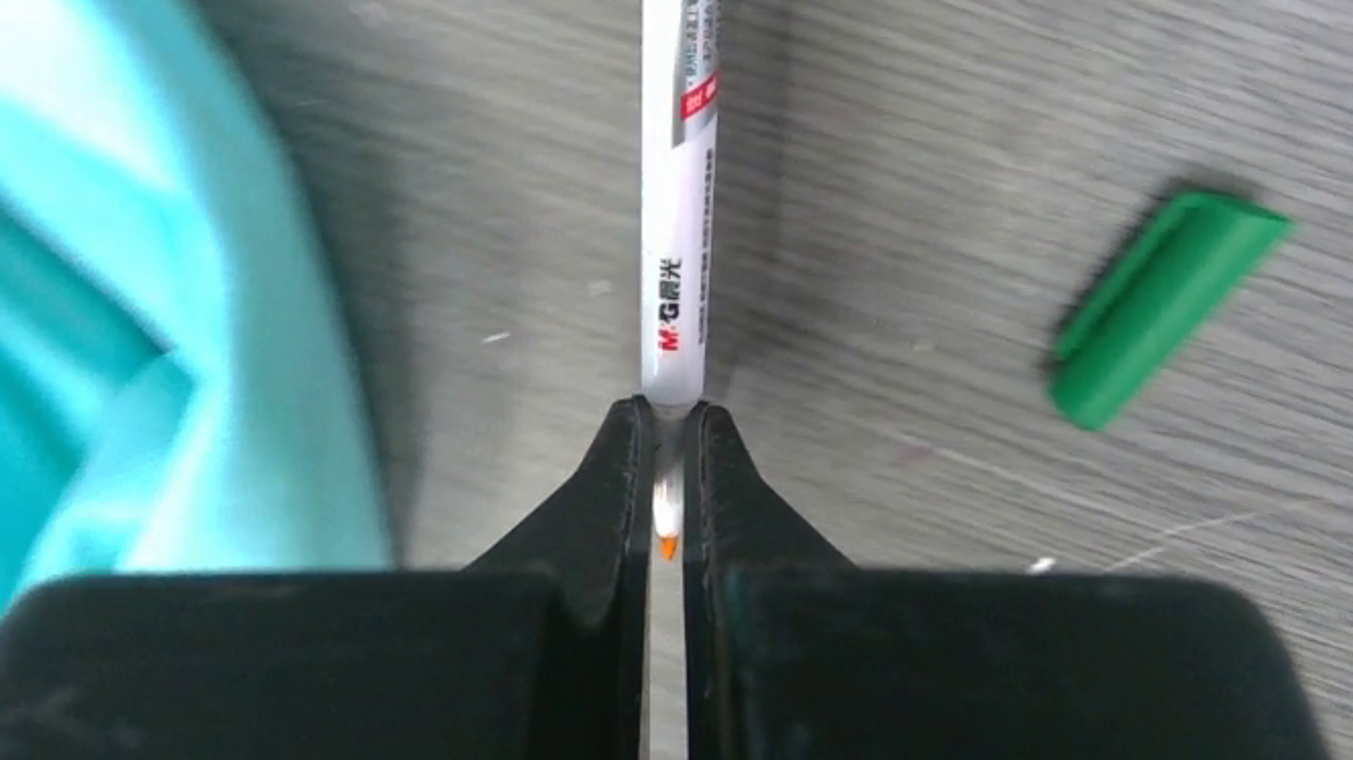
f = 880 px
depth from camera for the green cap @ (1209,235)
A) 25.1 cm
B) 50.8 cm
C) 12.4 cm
C
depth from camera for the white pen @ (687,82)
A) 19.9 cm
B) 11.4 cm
B
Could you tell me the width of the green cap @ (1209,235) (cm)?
1.5 cm
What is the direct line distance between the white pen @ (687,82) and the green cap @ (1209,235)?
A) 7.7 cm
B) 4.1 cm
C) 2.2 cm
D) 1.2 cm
A
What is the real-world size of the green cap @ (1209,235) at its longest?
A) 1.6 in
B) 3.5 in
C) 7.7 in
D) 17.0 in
A
